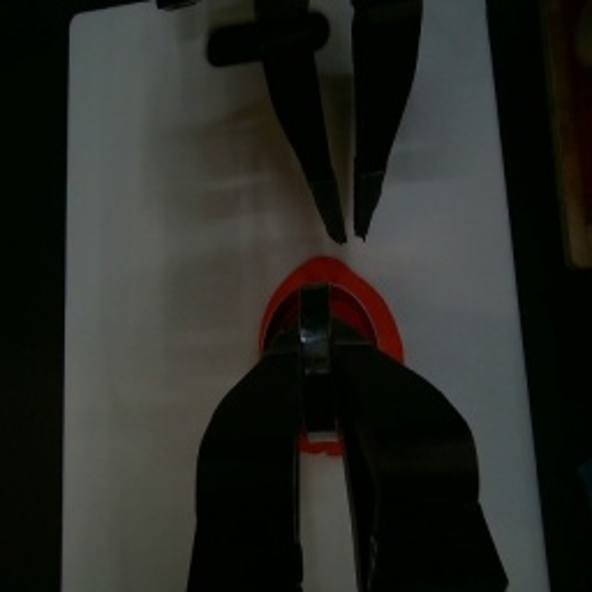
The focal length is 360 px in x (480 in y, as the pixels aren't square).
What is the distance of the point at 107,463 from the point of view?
218 millimetres

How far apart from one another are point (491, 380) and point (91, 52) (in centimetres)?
30.2

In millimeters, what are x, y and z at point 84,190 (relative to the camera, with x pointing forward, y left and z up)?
(238, 139, 53)

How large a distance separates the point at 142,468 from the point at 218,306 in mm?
86

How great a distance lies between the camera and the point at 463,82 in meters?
0.218

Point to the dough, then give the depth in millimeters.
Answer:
(378, 313), 198 millimeters

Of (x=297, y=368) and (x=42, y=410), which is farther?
(x=42, y=410)

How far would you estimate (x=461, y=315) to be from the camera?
204 mm

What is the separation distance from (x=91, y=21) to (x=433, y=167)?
244mm

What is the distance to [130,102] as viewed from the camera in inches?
9.49

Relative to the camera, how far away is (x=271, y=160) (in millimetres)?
226

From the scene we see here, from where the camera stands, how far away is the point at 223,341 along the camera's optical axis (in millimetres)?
218

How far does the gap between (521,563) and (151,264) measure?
24.4cm

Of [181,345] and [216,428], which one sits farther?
[181,345]

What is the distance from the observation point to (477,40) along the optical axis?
21.9 cm

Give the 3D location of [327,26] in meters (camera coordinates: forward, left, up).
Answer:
(0.231, -0.021, 0.130)

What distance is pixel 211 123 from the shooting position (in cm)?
23.3

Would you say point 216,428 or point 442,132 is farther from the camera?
point 442,132
